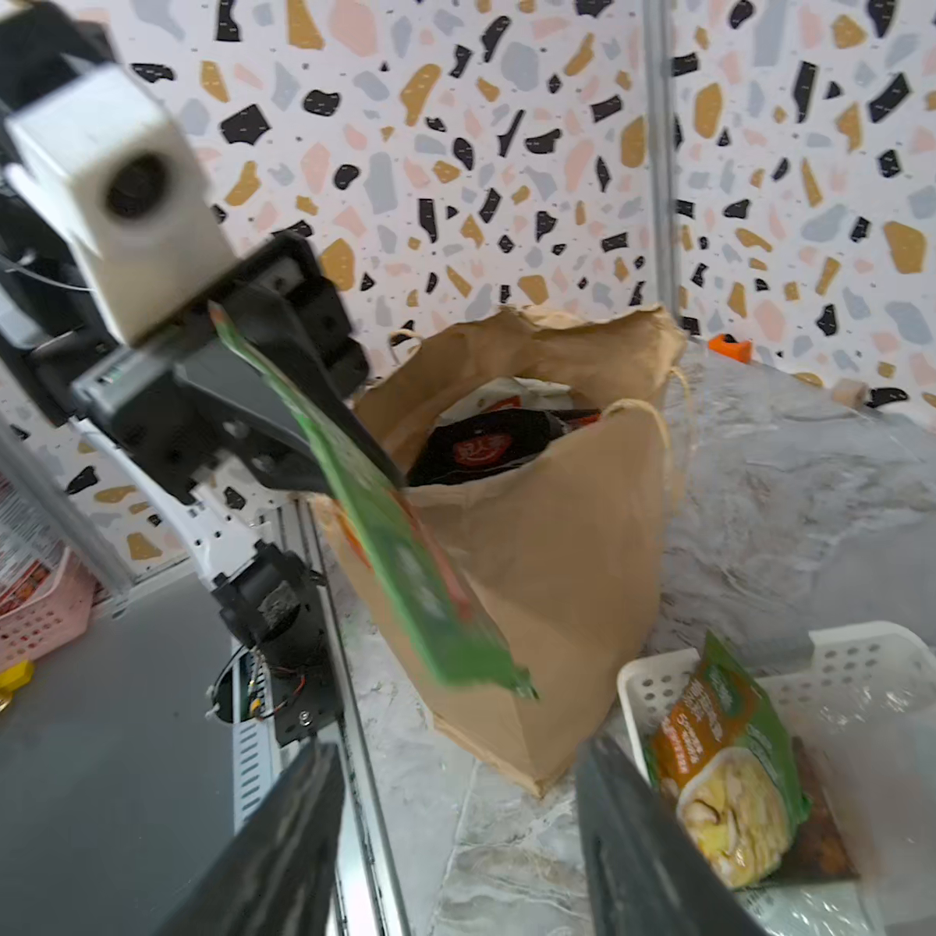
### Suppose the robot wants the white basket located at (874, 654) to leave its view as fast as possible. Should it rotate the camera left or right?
left

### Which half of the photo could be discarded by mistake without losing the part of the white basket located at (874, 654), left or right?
left

